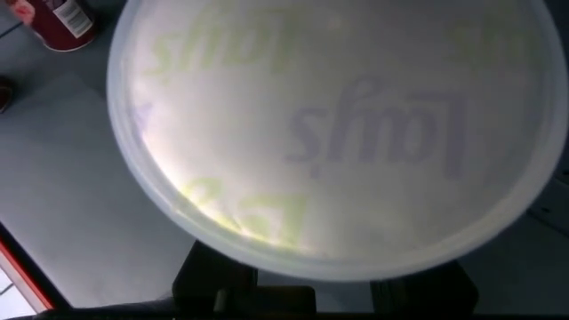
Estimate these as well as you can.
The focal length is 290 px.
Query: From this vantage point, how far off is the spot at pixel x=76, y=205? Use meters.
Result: 0.255 meters
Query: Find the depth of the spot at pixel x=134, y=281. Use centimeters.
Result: 22.8 centimeters
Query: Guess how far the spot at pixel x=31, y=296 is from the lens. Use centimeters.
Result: 22.9 centimeters
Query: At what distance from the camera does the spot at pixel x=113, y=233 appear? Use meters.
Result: 0.244 meters
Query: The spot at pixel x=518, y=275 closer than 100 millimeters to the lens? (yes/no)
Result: no
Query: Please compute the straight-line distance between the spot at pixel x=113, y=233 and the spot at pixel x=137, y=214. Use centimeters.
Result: 2.3 centimeters
